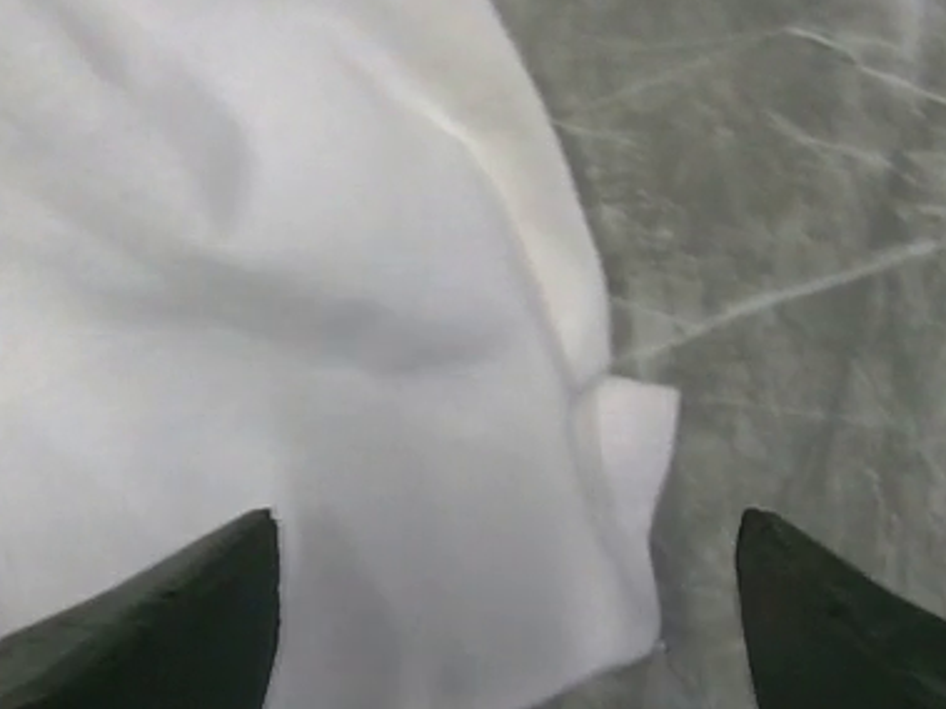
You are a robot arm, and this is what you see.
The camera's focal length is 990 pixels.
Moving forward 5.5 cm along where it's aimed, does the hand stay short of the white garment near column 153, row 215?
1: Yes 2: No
2

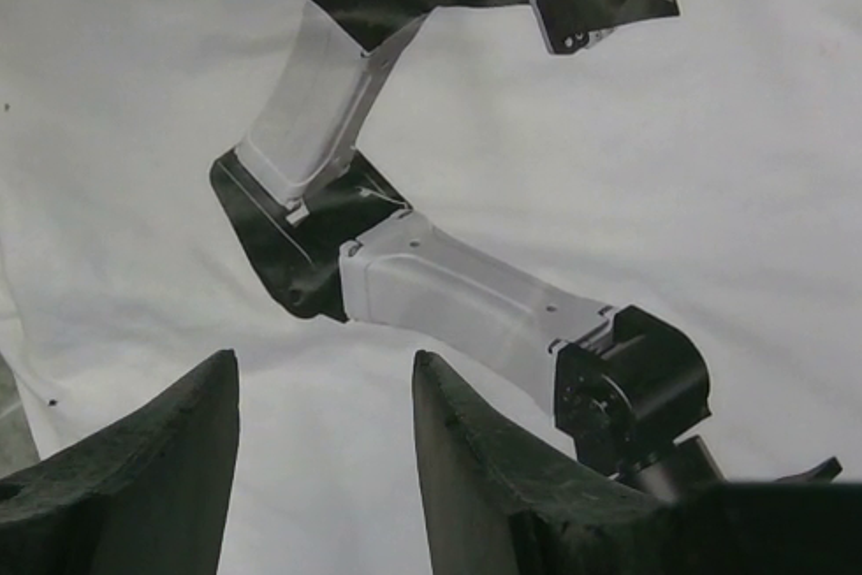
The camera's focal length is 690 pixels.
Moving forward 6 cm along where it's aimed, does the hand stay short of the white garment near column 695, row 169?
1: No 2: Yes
2

